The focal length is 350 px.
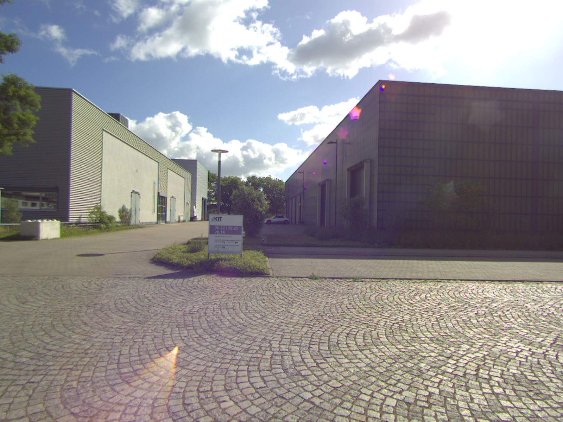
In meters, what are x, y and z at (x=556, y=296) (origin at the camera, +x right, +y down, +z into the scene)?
(5.19, 1.55, 6.52)

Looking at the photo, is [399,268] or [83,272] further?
[399,268]

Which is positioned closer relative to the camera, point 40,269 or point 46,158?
point 40,269

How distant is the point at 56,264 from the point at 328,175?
3203cm

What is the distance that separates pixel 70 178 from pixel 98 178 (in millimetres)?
4118

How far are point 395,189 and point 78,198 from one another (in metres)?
21.4

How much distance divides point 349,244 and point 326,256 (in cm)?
447

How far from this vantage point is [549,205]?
24667 mm

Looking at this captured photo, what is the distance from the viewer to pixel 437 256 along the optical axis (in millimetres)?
11928

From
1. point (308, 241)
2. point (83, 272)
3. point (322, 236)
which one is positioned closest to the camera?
point (83, 272)

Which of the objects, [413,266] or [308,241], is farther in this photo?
[308,241]

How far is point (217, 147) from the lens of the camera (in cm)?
1588

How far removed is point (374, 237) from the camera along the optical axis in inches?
645

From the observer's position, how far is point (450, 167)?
78.9ft

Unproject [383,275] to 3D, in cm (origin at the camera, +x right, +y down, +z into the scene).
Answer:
(246, 148, 832)

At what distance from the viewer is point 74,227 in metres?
19.2

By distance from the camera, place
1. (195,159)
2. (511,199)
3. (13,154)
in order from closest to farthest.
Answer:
(13,154) → (511,199) → (195,159)

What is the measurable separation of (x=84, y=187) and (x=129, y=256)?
1740 cm

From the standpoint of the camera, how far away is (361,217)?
18.1 m

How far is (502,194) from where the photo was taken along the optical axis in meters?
24.4

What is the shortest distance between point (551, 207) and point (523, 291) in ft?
75.8

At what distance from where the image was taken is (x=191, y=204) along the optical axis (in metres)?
66.0

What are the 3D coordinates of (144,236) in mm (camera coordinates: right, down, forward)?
(-6691, 1200, 16912)
